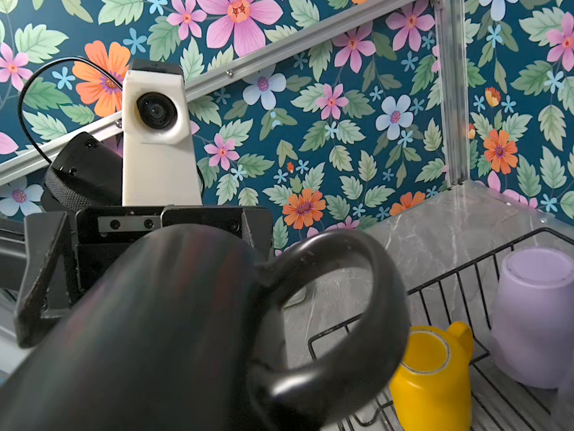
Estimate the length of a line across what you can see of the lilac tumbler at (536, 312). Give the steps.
True size ≈ 14.7 cm
Opposite edges: (536, 245), (536, 387)
Size in the image = 387 − 245 = 142 px
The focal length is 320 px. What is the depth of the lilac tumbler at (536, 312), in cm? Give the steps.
Distance = focal length × true size ÷ size in the image = 320 × 14.7 ÷ 142 = 33.1 cm
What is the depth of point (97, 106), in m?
0.584
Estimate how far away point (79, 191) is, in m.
0.253
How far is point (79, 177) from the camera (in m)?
0.254
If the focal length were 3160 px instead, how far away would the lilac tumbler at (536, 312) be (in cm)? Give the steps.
Distance = focal length × true size ÷ size in the image = 3160 × 14.7 ÷ 142 = 327.1 cm
